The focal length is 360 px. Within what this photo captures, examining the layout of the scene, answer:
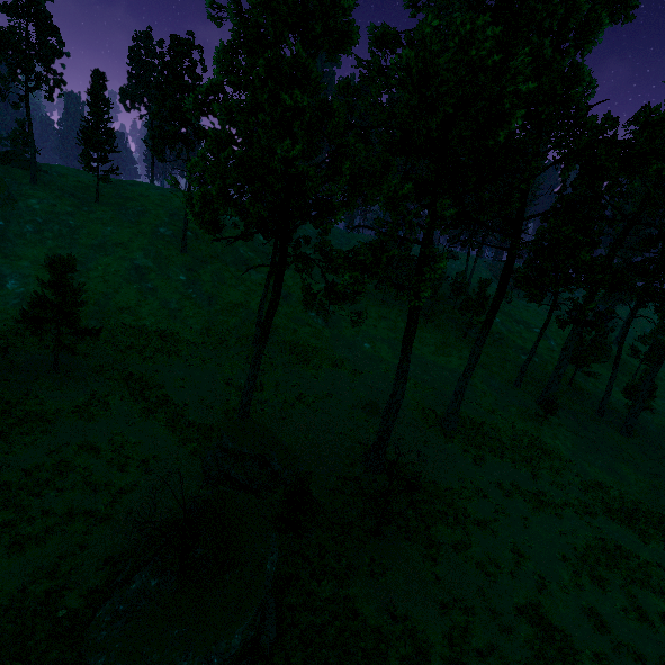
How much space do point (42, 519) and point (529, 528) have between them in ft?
87.3

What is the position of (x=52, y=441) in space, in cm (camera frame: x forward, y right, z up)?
(2045, -1610, -628)

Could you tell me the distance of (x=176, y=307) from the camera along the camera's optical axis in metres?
39.9

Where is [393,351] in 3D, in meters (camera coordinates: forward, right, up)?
(43.41, 7.31, -2.32)

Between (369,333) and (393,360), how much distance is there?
637 centimetres

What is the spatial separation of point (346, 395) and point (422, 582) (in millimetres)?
17151

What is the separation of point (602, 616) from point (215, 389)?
27343 mm

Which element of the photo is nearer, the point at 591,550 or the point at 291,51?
the point at 291,51

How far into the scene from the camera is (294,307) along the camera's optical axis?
4760cm

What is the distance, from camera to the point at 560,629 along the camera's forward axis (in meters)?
16.6

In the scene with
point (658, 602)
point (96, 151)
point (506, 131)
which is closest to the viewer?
point (506, 131)

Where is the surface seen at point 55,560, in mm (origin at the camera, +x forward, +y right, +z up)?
(15236, -11854, -9791)

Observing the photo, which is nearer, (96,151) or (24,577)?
(24,577)

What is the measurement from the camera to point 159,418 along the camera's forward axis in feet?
82.1

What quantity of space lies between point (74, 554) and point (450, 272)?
7457cm

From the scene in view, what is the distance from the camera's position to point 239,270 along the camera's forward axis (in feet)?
171

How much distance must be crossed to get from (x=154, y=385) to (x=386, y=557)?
21.1m

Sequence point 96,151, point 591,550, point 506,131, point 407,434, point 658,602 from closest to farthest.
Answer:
point 506,131
point 658,602
point 591,550
point 407,434
point 96,151

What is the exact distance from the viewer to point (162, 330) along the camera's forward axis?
36.0 m

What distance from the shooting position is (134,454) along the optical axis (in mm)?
21491

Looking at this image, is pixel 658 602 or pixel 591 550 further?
pixel 591 550

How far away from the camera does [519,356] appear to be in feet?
166

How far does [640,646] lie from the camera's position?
16.7 meters
